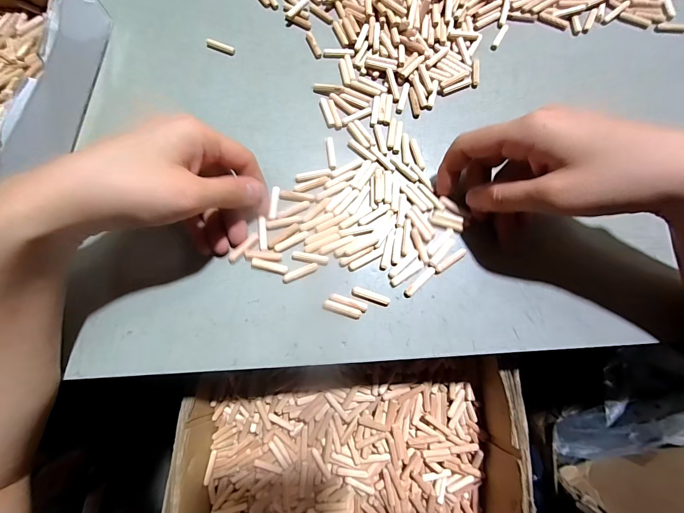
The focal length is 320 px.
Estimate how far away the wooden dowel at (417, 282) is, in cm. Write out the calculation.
Edges: (404, 296), (433, 267)
Real size ≈ 3.1 cm
Size in pixels = √((433 - 404)² + (296 - 267)²) = 41 px
Depth = focal length × real size / size in pixels = 320 × 3.1 / 41 = 24.2 cm
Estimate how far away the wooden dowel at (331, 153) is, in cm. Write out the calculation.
Edges: (328, 136), (333, 170)
Real size ≈ 2.9 cm
Size in pixels = √((333 - 328)² + (170 - 136)²) = 34 px
Depth = focal length × real size / size in pixels = 320 × 2.9 / 34 = 27.3 cm
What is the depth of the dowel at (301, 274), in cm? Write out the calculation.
Edges: (282, 280), (318, 265)
Real size ≈ 3.1 cm
Size in pixels = √((318 - 282)² + (280 - 265)²) = 39 px
Depth = focal length × real size / size in pixels = 320 × 3.1 / 39 = 25.4 cm
